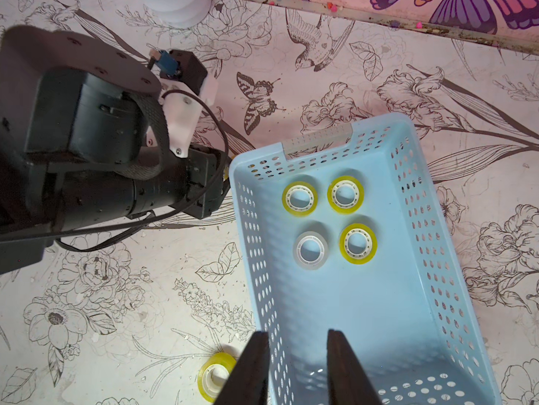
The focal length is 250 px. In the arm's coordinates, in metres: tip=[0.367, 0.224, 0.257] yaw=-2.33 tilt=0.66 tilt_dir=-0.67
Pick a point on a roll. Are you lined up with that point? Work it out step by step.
Roll: at (218, 365)
Going straight down, the gripper lands at: (311, 283)
Gap right in the picture ≈ -0.116 m
Gap up in the picture ≈ -0.094 m
Picture right, in the arm's axes = (cos(yaw), sin(yaw)) = (cos(-2.33), sin(-2.33)) = (-0.688, -0.725)
Picture up, in the arm's axes = (-sin(yaw), cos(yaw)) = (0.725, -0.688)
Move = gap right × picture right + gap up × picture up = -0.116 × (-0.688, -0.725) + (-0.094) × (0.725, -0.688) = (0.012, 0.149) m
Goal = tip + move = (0.367, 0.224) + (0.012, 0.149) = (0.379, 0.373) m
Length of the move = √(0.012² + 0.149²) = 0.149 m
Lined up (within 0.02 m)? 0.149 ≥ 0.02, so no
